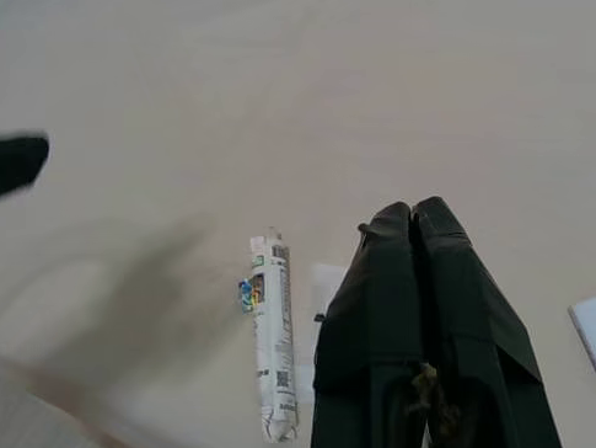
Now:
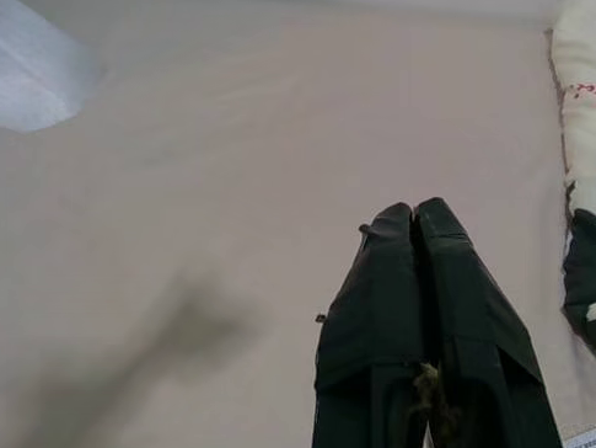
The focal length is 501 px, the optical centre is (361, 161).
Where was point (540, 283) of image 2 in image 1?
out of view
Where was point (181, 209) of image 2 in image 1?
[247, 57]
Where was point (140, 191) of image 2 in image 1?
[205, 41]
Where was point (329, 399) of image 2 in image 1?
on the gripper
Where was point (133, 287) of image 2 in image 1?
[205, 130]
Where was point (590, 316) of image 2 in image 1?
out of view
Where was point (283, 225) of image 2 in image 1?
[354, 69]
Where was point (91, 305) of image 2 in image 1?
[166, 148]
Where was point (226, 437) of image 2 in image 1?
[306, 265]
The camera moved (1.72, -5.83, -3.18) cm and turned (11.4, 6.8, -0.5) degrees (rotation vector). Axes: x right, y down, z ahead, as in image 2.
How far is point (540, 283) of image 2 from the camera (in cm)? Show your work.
In image 1: out of view, so can't triangulate
Estimated depth ≈ 45.2 cm
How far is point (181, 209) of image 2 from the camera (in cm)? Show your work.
In image 1: (247, 57)
Lens distortion: small
With the camera's turn undone = (247, 57) rotated by (-11.4, -6.8, 0.5) degrees = (186, 155)
Shift in y = 155 − 209 = -54 px
Pixels from centre = 155 − 161 = -6 px
Depth = (focal length × move down − pixels from centre × move ahead) / shift = (501 × (-5.83) − (-6) × (-3.18)) / (-54) = (-2920.83 − 19.08) / (-54) = -2939.91 / (-54) = 54.4 cm
